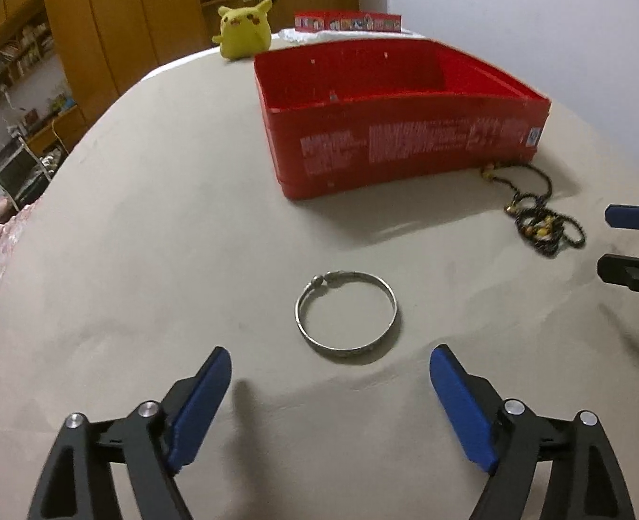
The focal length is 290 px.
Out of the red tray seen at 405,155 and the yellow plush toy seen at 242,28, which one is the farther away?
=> Between the yellow plush toy seen at 242,28 and the red tray seen at 405,155, the one that lies farther from the camera is the yellow plush toy.
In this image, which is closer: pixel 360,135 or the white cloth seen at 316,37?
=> Measured from the camera, the closer of pixel 360,135 and the white cloth seen at 316,37 is pixel 360,135.
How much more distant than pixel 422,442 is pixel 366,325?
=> The depth gap between pixel 422,442 and the farther pixel 366,325 is 3.7 centimeters.
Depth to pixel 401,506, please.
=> The z-distance from the camera to pixel 401,506 is 8.1 centimeters.
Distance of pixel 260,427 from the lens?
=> The distance from the camera to pixel 260,427 is 10.8 centimeters.
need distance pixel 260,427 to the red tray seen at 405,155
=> Between pixel 260,427 and the red tray seen at 405,155, the distance is 18.5 centimeters.
